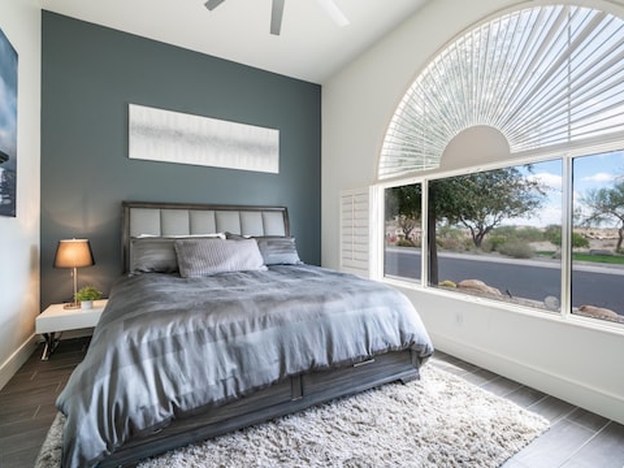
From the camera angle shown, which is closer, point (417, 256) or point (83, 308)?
point (83, 308)

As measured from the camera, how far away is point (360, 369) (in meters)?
2.19

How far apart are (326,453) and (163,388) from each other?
0.89 m

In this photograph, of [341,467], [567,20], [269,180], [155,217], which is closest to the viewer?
[341,467]

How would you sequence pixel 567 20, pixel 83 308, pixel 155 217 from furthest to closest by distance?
pixel 155 217, pixel 83 308, pixel 567 20

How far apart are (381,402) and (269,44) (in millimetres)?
3794

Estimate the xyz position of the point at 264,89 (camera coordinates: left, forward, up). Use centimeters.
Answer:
(65, 433, 196)

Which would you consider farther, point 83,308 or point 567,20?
point 83,308

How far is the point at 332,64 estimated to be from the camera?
417cm

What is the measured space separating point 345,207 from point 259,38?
2.22 meters

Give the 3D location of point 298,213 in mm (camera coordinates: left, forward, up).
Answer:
(201, 4632, 291)

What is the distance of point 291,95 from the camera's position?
4.54 meters

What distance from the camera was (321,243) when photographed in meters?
4.81

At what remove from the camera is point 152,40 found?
11.9ft

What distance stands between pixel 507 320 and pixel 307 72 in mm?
3801

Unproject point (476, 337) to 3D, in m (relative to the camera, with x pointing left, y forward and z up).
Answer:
(-1.44, 2.81, -0.91)

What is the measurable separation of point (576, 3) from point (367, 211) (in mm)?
2442

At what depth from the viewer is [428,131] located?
3319mm

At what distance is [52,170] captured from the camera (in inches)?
126

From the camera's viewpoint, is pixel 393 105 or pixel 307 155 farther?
pixel 307 155

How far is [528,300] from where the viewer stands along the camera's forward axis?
258 centimetres

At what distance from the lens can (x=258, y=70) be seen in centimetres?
427

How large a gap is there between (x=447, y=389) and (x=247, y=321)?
5.19ft
